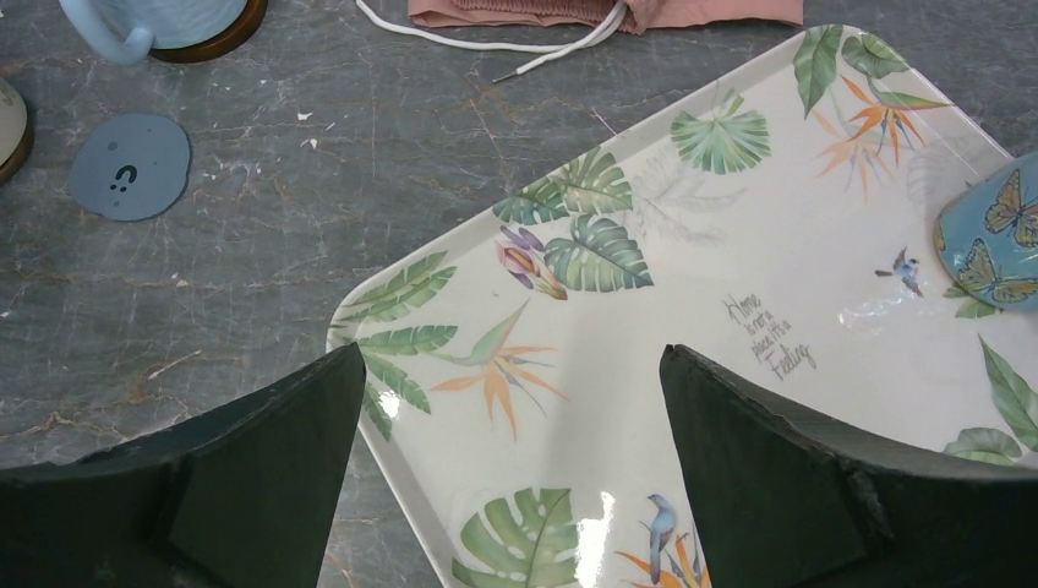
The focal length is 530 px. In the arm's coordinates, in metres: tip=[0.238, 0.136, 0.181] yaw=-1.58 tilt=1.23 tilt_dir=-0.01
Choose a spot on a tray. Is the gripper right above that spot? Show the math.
Tray: at (715, 238)
Going straight down, the gripper lands at: (516, 422)
Gap right in the picture ≈ 0.130 m
Gap up in the picture ≈ 0.116 m
Picture right, in the arm's axes = (cos(yaw), sin(yaw)) = (cos(-1.58), sin(-1.58)) = (-0.009, -1.000)
Picture up, in the arm's axes = (-sin(yaw), cos(yaw)) = (1.000, -0.009)
Move = gap right · picture right + gap up · picture up = 0.130 · (-0.009, -1.000) + 0.116 · (1.000, -0.009) = (0.115, -0.131) m
Target = tip + move = (0.238, 0.136) + (0.115, -0.131) = (0.353, 0.005) m
Distance to move = √(0.115² + (-0.131)²) = 0.174 m
Lined up (within 0.02 m)? 0.174 ≥ 0.02, so no
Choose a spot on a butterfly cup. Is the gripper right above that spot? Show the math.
Butterfly cup: at (985, 232)
Going straight down, the gripper lands at: (516, 422)
Gap right in the picture ≈ 0.271 m
Gap up in the picture ≈ 0.100 m
Picture right, in the arm's axes = (cos(yaw), sin(yaw)) = (cos(-1.58), sin(-1.58)) = (-0.009, -1.000)
Picture up, in the arm's axes = (-sin(yaw), cos(yaw)) = (1.000, -0.009)
Move = gap right · picture right + gap up · picture up = 0.271 · (-0.009, -1.000) + 0.100 · (1.000, -0.009) = (0.098, -0.272) m
Target = tip + move = (0.238, 0.136) + (0.098, -0.272) = (0.336, -0.136) m
Distance to move = √(0.098² + (-0.272)²) = 0.289 m
Lined up (within 0.02 m)? 0.289 ≥ 0.02, so no
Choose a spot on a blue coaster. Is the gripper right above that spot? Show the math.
Blue coaster: at (127, 180)
Going straight down, the gripper lands at: (516, 422)
Gap right in the picture ≈ -0.269 m
Gap up in the picture ≈ 0.164 m
Picture right, in the arm's axes = (cos(yaw), sin(yaw)) = (cos(-1.58), sin(-1.58)) = (-0.009, -1.000)
Picture up, in the arm's axes = (-sin(yaw), cos(yaw)) = (1.000, -0.009)
Move = gap right · picture right + gap up · picture up = -0.269 · (-0.009, -1.000) + 0.164 · (1.000, -0.009) = (0.166, 0.268) m
Target = tip + move = (0.238, 0.136) + (0.166, 0.268) = (0.404, 0.404) m
Distance to move = √(0.166² + 0.268²) = 0.315 m
Lined up (within 0.02 m)? 0.315 ≥ 0.02, so no
